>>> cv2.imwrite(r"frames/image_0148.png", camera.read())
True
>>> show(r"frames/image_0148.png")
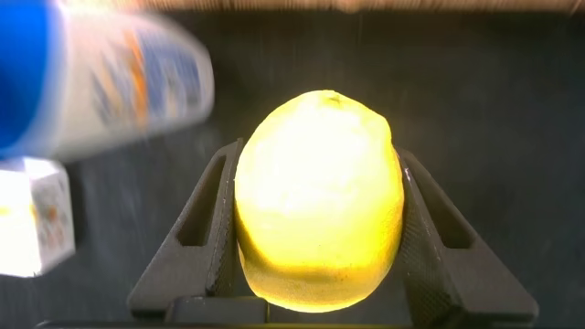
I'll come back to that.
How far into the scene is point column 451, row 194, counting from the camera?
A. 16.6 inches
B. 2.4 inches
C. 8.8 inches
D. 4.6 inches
C

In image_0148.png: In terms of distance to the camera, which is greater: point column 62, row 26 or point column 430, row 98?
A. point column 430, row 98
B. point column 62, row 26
A

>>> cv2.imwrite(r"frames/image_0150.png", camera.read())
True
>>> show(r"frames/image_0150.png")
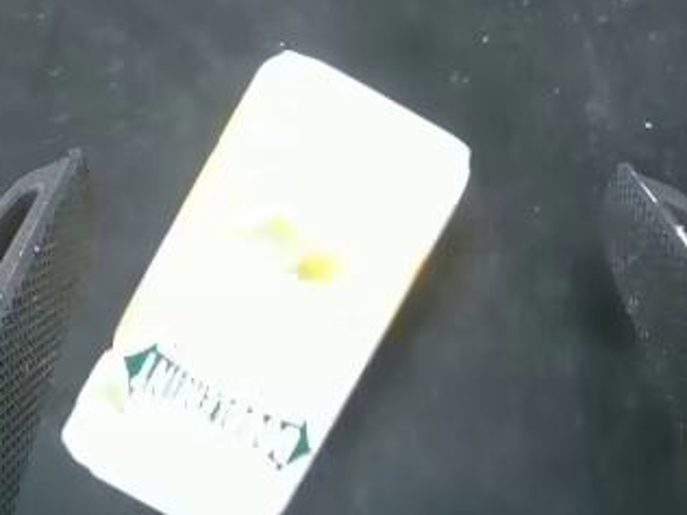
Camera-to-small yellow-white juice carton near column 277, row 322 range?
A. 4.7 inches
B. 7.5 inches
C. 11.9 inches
A

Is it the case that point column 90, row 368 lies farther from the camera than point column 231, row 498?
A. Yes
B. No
A

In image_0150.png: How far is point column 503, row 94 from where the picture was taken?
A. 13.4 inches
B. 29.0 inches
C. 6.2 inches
C

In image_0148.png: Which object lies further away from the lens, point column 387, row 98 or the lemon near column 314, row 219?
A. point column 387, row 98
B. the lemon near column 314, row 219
A

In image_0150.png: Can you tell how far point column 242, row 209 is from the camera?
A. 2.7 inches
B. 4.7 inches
B

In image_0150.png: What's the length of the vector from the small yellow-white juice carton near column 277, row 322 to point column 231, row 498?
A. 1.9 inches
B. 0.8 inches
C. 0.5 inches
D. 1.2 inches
D

